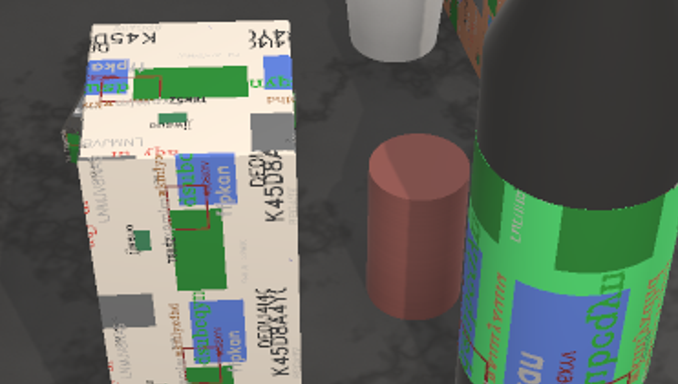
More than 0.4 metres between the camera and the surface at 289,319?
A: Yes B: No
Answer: A
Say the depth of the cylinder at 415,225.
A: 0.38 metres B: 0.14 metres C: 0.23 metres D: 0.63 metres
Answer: D
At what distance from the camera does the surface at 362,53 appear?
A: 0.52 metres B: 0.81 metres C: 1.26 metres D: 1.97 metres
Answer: B
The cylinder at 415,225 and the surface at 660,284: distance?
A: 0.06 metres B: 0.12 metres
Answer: B
